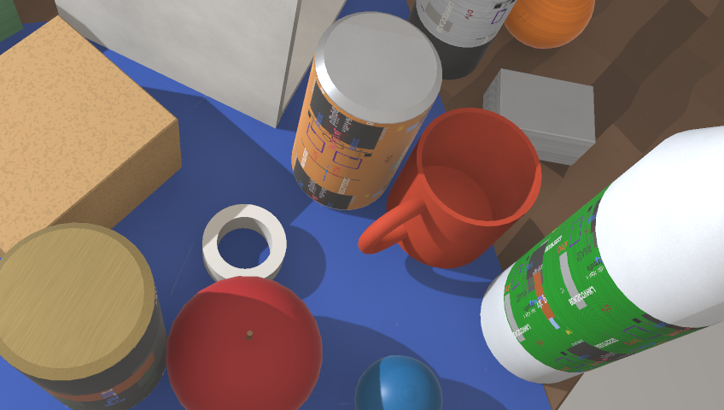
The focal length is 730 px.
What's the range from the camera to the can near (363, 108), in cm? 35.4
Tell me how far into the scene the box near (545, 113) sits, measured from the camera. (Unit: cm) 48.0
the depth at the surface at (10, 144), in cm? 37.5
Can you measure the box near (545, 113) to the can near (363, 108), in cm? 17.4
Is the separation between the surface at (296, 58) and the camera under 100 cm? Yes.
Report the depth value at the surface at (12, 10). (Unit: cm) 45.1
